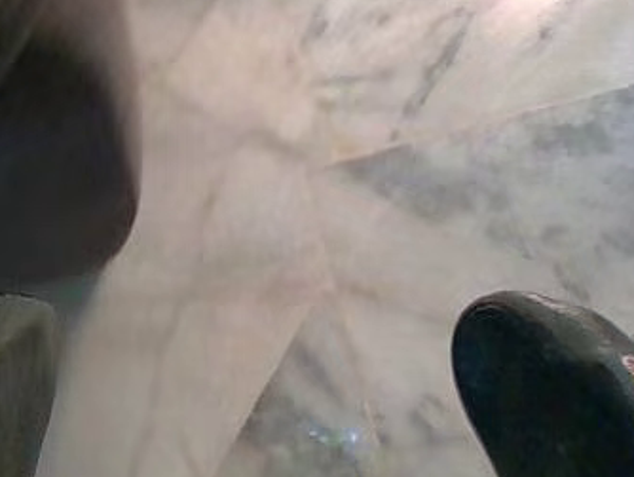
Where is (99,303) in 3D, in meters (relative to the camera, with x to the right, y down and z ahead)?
(-0.189, 0.056, 0.653)

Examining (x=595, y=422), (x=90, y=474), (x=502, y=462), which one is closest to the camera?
(x=595, y=422)

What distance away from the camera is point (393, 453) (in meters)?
0.652

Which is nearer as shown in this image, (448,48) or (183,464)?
(183,464)

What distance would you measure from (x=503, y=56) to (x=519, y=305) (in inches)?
26.00

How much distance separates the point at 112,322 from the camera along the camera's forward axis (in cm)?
65.2

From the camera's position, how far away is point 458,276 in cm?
68.3

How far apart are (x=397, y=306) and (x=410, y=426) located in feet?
0.330

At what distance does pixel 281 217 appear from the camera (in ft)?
2.232

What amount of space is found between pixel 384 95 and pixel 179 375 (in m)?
0.304

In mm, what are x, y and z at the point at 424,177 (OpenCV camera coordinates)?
(90, -52, 696)

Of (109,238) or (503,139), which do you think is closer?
(109,238)

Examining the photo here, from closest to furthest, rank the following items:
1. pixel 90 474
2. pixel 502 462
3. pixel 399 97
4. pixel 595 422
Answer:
pixel 595 422 < pixel 502 462 < pixel 90 474 < pixel 399 97

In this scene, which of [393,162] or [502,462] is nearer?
[502,462]

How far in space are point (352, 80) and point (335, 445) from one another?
318mm

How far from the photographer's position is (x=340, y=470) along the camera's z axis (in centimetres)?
64.6

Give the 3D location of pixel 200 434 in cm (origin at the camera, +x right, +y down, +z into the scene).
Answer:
(-9.9, 16.5, 64.1)

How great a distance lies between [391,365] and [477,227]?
141 mm

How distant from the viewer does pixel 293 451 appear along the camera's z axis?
645mm

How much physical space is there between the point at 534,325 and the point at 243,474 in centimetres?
58.5

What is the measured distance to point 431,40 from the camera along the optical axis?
71.8 centimetres

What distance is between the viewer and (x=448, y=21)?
2.368 feet

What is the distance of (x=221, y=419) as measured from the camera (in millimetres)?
645
